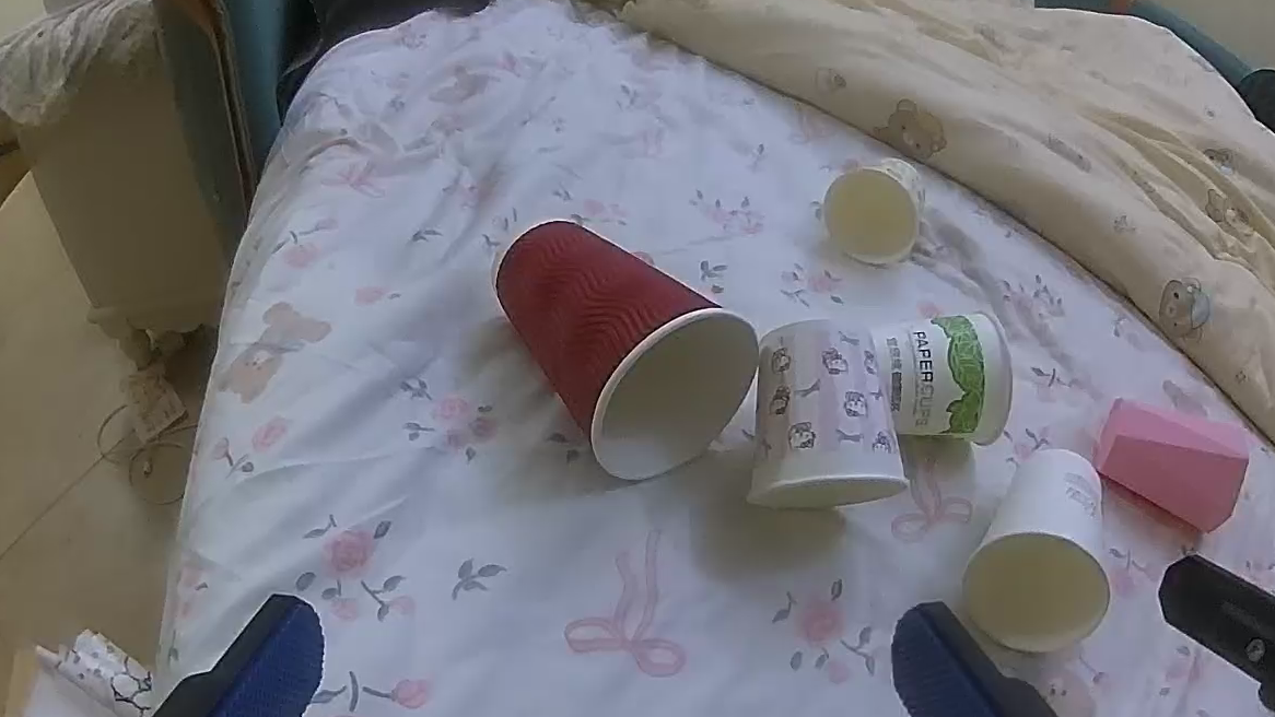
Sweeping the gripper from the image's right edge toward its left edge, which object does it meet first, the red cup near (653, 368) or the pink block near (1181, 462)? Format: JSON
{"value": "the pink block"}
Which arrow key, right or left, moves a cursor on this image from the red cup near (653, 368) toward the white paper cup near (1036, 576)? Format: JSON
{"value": "right"}
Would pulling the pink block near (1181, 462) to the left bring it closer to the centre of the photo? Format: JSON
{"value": "yes"}
